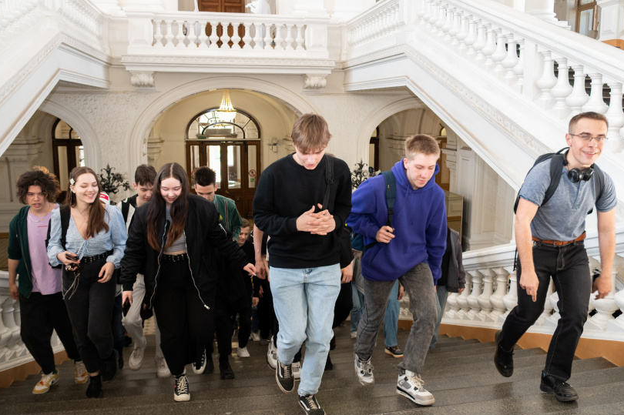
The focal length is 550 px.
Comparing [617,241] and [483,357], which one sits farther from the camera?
[483,357]

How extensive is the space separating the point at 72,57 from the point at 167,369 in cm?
471

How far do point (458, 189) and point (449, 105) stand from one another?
6.21 metres

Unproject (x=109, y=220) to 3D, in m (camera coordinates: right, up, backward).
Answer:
(-1.40, -0.09, -3.80)

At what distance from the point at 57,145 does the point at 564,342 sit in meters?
14.6

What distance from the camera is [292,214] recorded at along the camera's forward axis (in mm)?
2860

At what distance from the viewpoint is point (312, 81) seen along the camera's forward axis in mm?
9833

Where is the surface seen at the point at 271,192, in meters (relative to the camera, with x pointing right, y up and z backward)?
(-0.21, 0.08, -2.87)

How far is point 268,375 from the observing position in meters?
4.17

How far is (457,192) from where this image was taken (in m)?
12.0

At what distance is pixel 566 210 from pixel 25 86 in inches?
188

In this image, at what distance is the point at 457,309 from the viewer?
19.9 feet

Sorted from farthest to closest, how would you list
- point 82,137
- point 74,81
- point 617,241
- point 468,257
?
point 82,137 → point 74,81 → point 468,257 → point 617,241

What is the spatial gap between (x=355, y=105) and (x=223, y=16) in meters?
2.94

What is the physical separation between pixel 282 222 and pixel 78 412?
62.2 inches

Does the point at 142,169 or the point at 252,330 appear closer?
the point at 142,169

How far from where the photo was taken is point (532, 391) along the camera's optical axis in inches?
120

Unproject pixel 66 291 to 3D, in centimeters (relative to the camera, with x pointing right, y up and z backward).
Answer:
(-161, -55, -363)

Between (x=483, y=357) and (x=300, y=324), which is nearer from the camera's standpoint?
(x=300, y=324)

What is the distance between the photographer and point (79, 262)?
3.62 meters

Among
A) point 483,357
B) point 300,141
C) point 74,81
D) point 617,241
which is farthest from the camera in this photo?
point 74,81

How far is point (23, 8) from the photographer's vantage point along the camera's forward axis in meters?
5.53

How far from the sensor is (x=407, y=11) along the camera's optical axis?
23.3 ft
